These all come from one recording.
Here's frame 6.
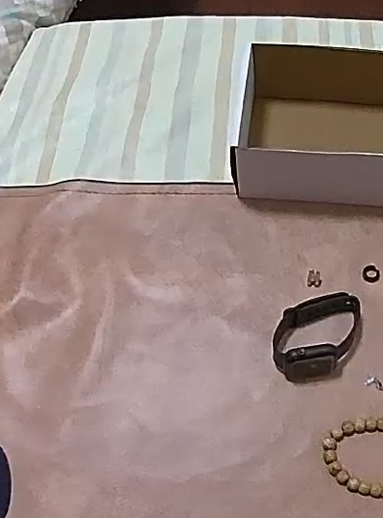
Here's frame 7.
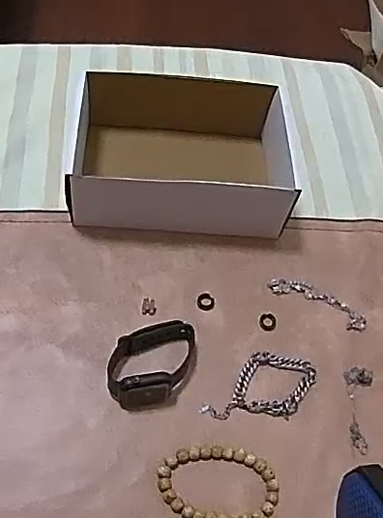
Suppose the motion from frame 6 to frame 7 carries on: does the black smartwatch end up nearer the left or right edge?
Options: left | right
left
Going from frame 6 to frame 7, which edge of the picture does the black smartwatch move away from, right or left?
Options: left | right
right
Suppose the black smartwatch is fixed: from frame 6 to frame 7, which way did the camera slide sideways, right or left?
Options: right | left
right
